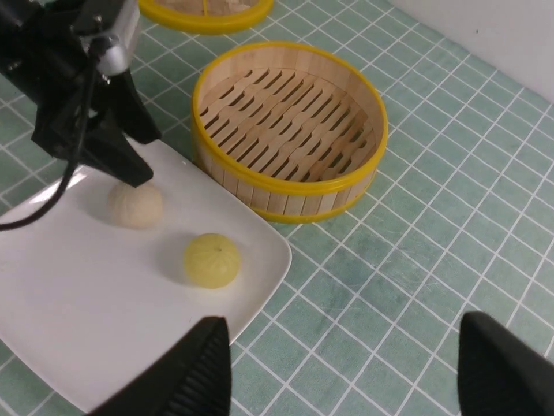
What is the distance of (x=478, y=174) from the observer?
2.194 ft

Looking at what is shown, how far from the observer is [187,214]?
0.564 m

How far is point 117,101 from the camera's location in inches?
16.94

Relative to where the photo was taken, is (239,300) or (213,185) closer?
(239,300)

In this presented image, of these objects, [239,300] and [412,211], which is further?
[412,211]

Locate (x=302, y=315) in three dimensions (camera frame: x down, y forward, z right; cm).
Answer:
(10.7, 52.2, 2.6)

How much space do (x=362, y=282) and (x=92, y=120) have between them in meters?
0.306

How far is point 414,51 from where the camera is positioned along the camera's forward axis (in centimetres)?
79.9

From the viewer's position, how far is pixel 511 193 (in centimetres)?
66.0

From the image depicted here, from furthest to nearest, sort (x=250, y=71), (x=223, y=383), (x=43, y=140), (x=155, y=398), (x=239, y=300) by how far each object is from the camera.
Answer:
(x=250, y=71), (x=239, y=300), (x=43, y=140), (x=223, y=383), (x=155, y=398)

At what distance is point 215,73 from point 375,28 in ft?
1.070

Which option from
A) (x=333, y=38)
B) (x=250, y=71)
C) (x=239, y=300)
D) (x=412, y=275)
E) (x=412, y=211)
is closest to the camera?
(x=239, y=300)

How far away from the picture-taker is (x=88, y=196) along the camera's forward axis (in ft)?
1.831

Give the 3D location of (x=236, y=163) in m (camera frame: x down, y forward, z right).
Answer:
(-0.046, 0.540, -0.041)

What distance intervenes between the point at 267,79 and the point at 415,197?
239 mm

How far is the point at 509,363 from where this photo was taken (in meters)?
0.087

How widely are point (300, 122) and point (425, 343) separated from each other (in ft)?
0.970

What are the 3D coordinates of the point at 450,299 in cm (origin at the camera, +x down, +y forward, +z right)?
(10.0, 55.5, 18.9)

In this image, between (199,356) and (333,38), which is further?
(333,38)

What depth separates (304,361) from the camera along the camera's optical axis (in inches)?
19.46

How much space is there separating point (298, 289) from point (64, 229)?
0.237 meters

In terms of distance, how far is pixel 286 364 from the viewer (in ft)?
1.609

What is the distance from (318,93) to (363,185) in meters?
0.157
